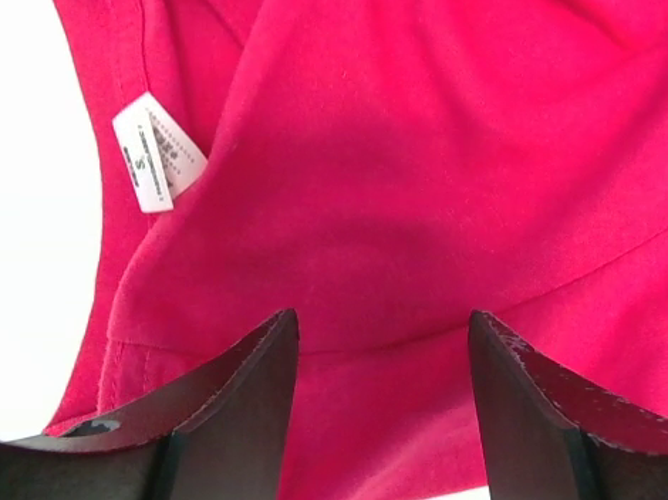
width of the white label = 0.020 meters.
the white label real-world length = 0.029 meters.
